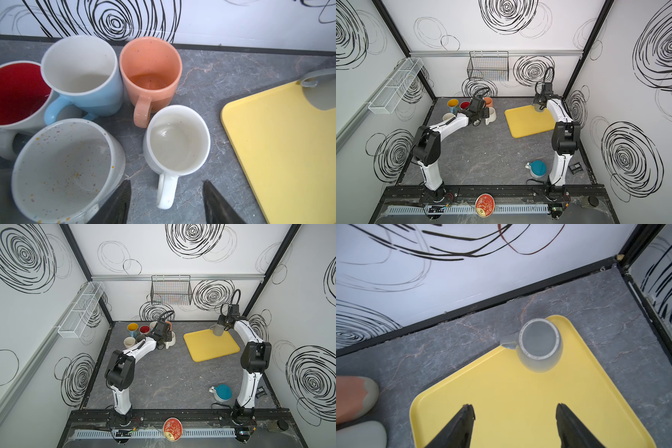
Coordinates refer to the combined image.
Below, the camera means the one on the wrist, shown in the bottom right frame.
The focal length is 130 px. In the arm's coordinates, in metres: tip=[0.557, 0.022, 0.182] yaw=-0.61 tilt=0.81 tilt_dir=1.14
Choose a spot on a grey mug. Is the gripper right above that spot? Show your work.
Grey mug: at (540, 341)
Spot straight below the gripper: (529, 393)
Error right in the image ≈ 0.024 m
Error up in the image ≈ 0.067 m
Image right, in the arm's axes = (cos(yaw), sin(yaw)) = (cos(-0.61), sin(-0.61)) = (0.820, -0.573)
Image up, in the arm's axes = (-sin(yaw), cos(yaw)) = (0.573, 0.820)
Move = error right * image right + error up * image up = 0.024 * (0.820, -0.573) + 0.067 * (0.573, 0.820) = (0.058, 0.041) m
Goal = tip + move = (0.557, 0.022) + (0.058, 0.041) = (0.615, 0.063) m
Distance to move = sqrt(0.058^2 + 0.041^2) = 0.071 m
Lined up (within 0.02 m)? 0.071 >= 0.02, so no
